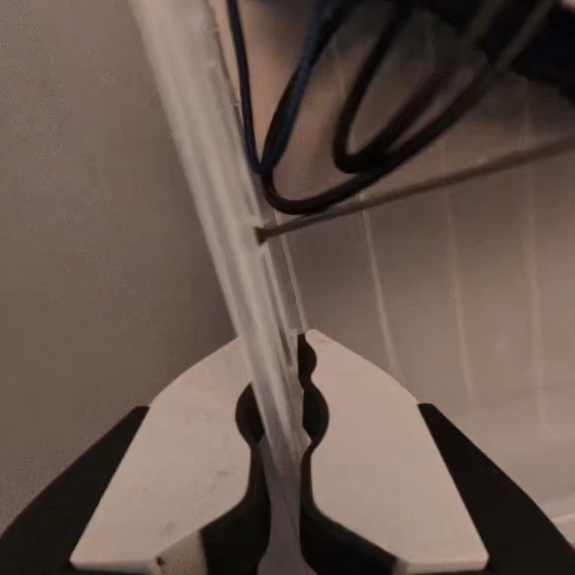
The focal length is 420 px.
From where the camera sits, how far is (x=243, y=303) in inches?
3.79

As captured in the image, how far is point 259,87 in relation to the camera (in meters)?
0.171

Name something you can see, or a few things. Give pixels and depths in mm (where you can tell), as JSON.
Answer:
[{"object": "thin dark divider", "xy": [494, 166], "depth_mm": 183}, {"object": "clear plastic bin", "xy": [222, 166]}]

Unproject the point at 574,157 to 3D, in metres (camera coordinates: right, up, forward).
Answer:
(0.118, 0.050, 0.185)

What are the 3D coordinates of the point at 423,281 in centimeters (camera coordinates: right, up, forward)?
(5.9, 0.0, 18.7)

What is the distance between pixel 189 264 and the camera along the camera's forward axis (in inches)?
6.95

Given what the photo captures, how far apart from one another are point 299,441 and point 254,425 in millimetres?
14

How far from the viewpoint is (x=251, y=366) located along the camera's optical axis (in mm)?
99

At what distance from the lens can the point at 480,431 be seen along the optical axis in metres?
0.200

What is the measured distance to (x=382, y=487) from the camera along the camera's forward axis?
0.229 feet

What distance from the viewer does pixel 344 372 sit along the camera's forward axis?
0.104 metres

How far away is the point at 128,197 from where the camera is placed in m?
0.172
